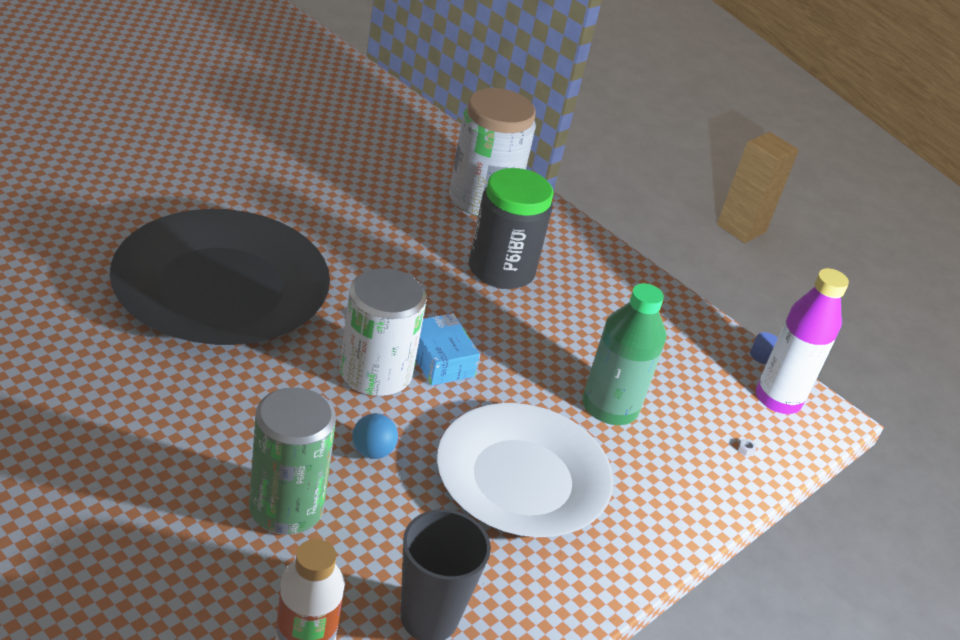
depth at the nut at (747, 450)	1.23 m
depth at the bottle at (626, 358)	1.18 m
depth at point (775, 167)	3.01 m
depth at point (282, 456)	0.99 m
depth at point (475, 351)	1.23 m
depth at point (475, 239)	1.36 m
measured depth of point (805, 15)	3.95 m
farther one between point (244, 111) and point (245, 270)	point (244, 111)
